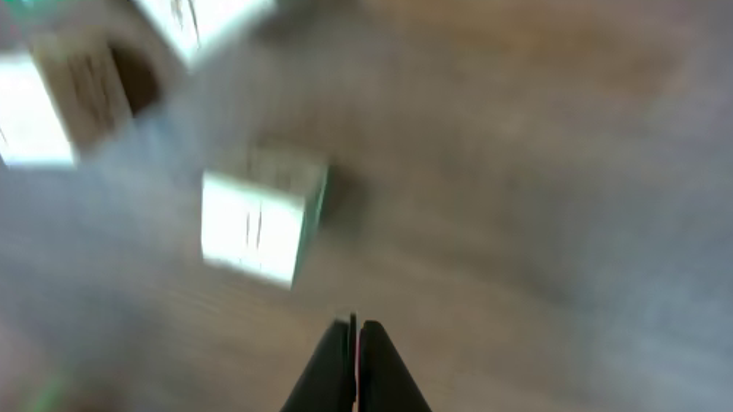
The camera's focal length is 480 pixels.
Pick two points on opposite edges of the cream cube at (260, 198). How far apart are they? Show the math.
Physical size ≈ 4.1 cm
Endpoints: (240, 269), (274, 150)
Size in the image = √((274 - 240)² + (269 - 150)²) = 124 px
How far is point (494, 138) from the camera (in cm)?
13.9
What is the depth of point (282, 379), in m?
0.219
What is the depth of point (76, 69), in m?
0.138
